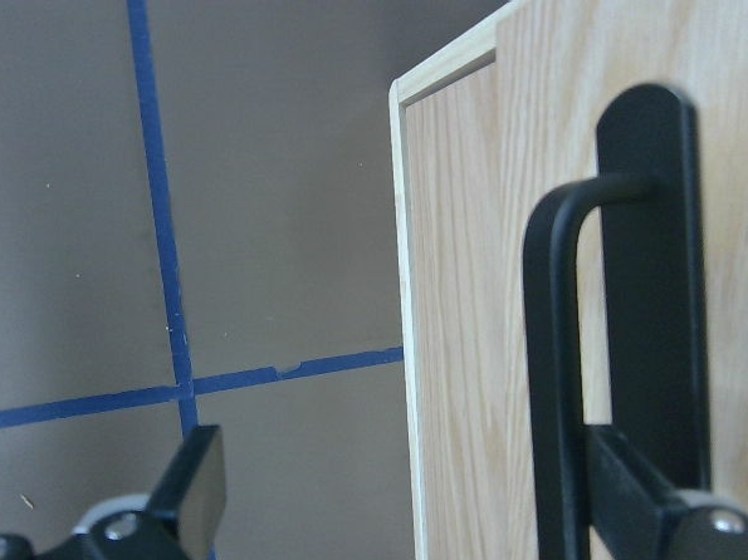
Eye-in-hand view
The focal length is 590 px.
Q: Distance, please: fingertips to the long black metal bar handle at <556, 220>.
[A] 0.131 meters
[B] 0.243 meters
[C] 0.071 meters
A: C
